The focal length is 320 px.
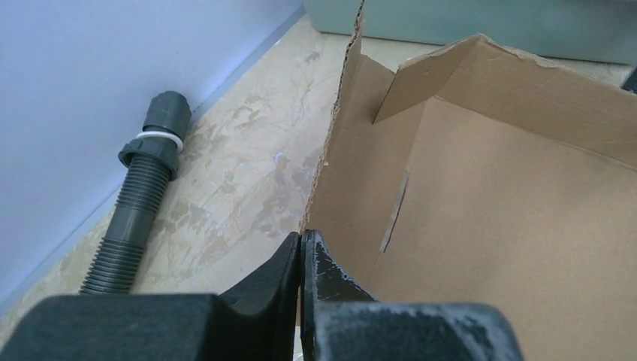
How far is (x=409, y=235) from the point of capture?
227 mm

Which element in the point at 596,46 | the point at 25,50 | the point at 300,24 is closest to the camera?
the point at 25,50

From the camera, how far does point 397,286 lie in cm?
22.1

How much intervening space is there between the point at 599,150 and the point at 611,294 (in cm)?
10.1

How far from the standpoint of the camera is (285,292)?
3.42 inches

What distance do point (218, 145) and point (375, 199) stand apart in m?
0.281

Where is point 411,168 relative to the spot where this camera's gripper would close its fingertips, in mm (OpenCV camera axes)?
(71, -35, 85)

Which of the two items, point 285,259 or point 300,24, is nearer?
point 285,259

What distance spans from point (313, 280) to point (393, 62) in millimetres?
393

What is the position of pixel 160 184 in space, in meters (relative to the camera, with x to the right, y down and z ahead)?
(-0.200, 0.002, 0.393)

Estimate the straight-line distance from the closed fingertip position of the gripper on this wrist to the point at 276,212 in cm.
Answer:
23.2

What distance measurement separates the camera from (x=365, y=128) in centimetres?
21.8

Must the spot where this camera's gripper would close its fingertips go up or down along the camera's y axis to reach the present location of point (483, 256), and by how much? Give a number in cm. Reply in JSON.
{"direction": "down", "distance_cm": 2.7}

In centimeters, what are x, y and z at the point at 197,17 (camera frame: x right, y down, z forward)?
(-16.4, -21.5, 41.6)

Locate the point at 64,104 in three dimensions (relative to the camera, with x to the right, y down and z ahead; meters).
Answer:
(-0.292, -0.089, 0.360)

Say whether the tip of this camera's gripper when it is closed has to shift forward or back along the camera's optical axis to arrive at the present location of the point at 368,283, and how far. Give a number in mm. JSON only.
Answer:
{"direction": "forward", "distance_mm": 72}

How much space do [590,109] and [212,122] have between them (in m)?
0.409

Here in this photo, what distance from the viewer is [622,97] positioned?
0.191 m

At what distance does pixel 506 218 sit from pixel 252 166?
0.943 ft

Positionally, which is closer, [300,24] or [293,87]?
[293,87]

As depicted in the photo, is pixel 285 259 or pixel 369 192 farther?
pixel 369 192

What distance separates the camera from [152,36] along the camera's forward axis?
390 millimetres

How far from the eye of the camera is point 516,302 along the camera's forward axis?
22.0 centimetres

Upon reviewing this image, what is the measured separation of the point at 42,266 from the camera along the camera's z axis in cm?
41.6

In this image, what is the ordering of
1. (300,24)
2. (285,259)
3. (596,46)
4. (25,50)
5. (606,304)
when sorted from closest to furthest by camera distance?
(285,259)
(606,304)
(25,50)
(596,46)
(300,24)

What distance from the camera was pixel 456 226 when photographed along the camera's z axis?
229 millimetres
